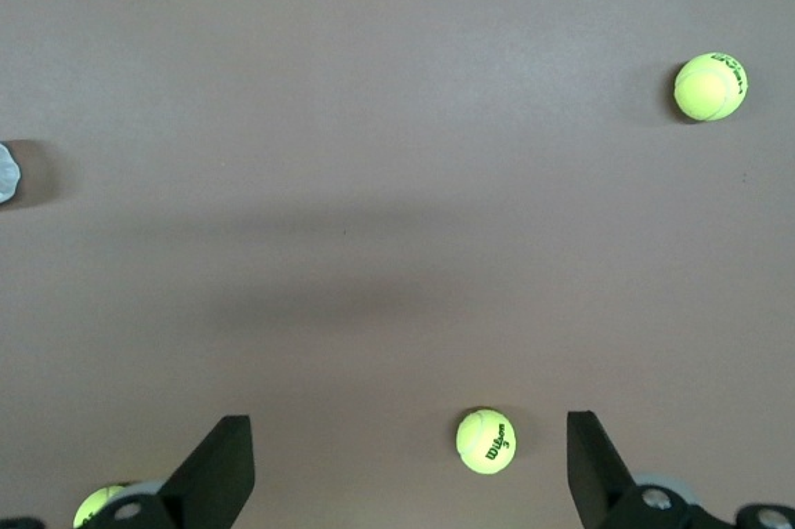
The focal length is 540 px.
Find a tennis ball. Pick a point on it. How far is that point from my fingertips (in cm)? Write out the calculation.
Where the fingertips would meet: pixel (410, 420), depth ≈ 16.4 cm
Tennis ball: pixel (711, 82), depth ≈ 52.1 cm
Forward = object depth − fingertip depth = 52.1 − 16.4 = 35.7 cm
Right of the fingertips ≈ 27.1 cm
Down from the fingertips ≈ -20.1 cm
Distance = √(forward² + right² + down²) = √(35.7² + 27.1² + (-20.1)²) = 49.1 cm
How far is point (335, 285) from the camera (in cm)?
61.7
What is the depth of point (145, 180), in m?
0.60
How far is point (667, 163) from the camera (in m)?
0.59
